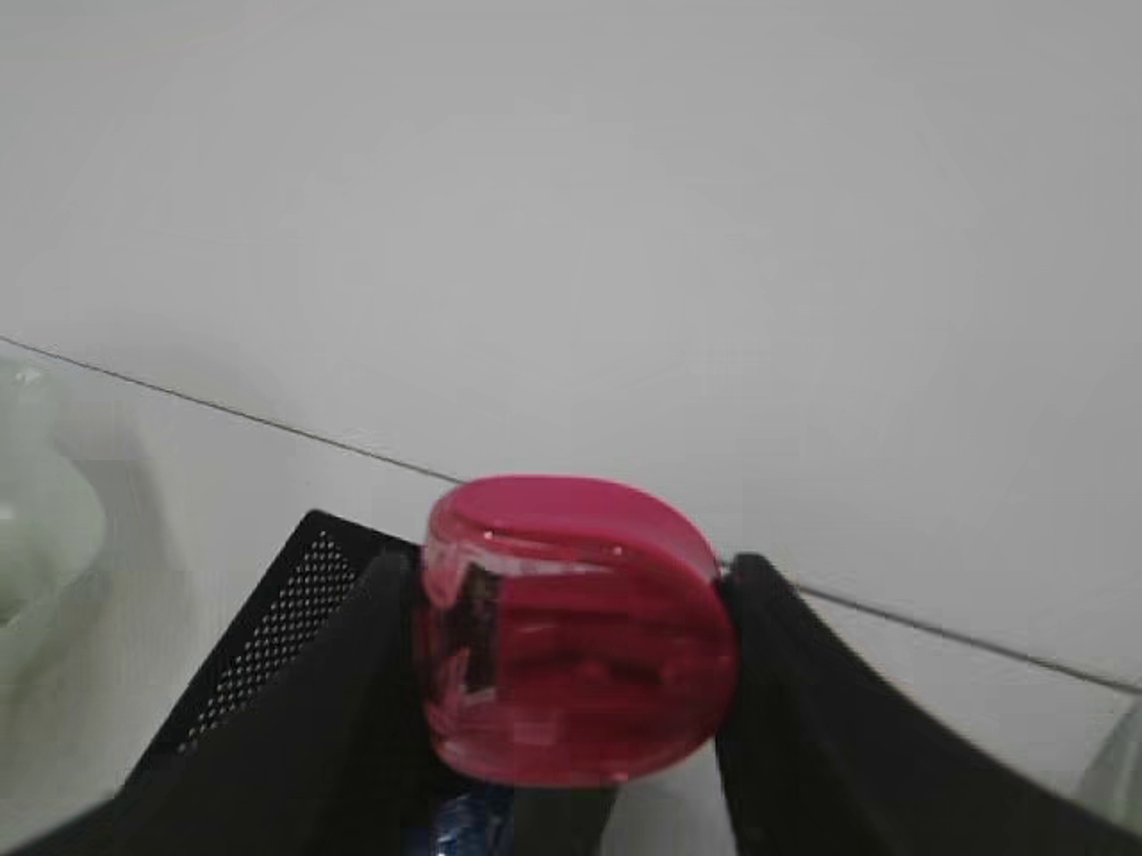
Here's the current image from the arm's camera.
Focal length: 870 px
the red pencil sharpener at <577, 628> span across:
1.4 in
